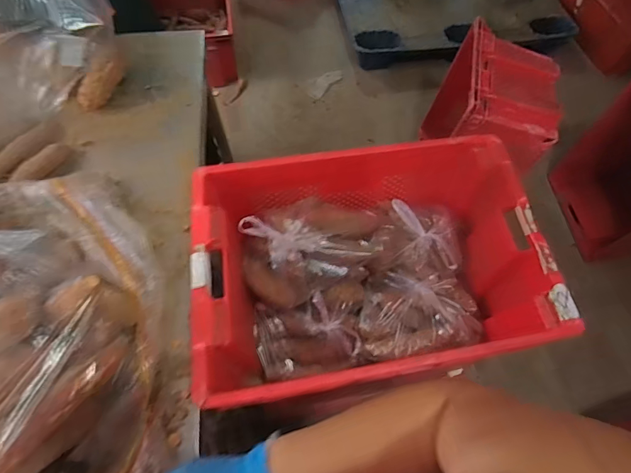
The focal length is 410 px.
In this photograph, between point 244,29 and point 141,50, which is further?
point 244,29

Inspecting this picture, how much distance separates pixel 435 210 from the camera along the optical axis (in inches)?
39.07

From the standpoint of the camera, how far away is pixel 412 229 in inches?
36.13

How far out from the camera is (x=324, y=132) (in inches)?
85.10

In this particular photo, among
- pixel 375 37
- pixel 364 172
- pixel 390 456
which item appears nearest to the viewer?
pixel 390 456

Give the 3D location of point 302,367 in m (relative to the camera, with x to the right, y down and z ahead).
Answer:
(-0.023, 0.271, 0.884)

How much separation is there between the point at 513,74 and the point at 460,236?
783 millimetres

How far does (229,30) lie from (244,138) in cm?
48.7

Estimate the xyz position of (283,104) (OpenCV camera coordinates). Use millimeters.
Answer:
(-165, -716, 2166)

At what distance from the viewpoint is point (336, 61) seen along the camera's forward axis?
2266 mm

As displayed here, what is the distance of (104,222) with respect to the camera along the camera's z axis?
28.04 inches

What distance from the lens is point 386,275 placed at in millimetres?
939

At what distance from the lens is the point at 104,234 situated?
0.700 meters

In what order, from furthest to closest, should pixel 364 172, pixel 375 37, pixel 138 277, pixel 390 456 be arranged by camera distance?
pixel 375 37
pixel 364 172
pixel 138 277
pixel 390 456

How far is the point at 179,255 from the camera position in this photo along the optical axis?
0.746 m

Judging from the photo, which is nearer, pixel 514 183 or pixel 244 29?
pixel 514 183

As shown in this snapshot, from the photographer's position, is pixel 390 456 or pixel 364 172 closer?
pixel 390 456

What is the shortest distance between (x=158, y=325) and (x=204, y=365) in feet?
0.311

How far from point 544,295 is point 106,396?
716 mm

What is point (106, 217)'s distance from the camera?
72.4 centimetres

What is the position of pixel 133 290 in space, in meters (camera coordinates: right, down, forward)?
(-0.274, 0.081, 0.659)

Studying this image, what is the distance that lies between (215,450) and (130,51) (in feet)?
3.179

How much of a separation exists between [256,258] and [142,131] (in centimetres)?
35.9
